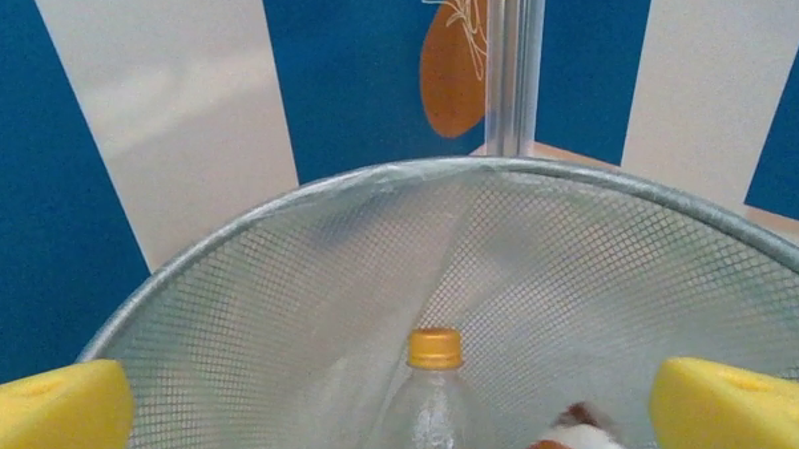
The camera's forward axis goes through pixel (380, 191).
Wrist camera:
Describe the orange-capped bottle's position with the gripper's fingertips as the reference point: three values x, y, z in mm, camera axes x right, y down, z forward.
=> (28, 91, 195)
